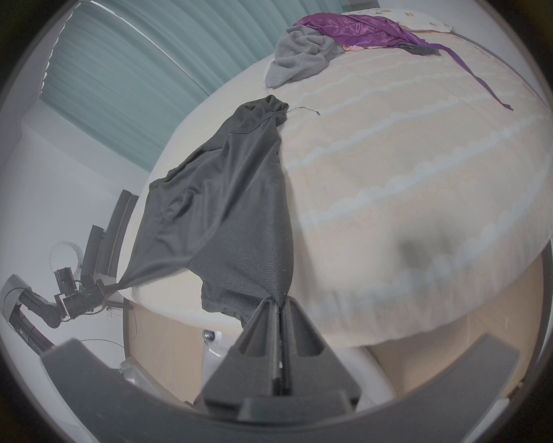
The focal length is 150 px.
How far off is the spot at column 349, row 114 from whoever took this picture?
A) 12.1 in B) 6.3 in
B
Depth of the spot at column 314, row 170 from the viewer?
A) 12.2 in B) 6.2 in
B
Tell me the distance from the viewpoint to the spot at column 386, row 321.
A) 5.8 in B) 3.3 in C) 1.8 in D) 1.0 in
B
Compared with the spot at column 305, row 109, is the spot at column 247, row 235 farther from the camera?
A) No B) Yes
A
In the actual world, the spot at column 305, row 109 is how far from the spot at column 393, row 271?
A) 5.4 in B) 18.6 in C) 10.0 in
C
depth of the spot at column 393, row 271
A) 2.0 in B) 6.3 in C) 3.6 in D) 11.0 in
C
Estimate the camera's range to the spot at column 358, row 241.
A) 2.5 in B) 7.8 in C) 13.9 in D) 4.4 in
D
